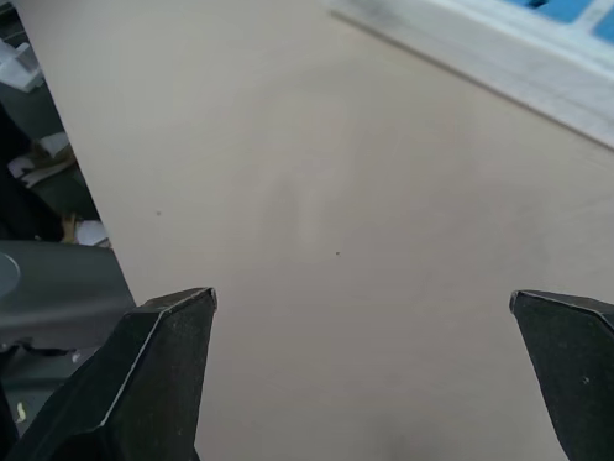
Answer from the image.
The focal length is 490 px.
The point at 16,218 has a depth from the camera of 926 millimeters.
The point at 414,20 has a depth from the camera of 229 millimeters.
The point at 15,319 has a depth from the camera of 373 millimeters.
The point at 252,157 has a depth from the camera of 228 millimeters.
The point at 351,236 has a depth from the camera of 199 millimeters.
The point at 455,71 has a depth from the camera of 234 millimeters.
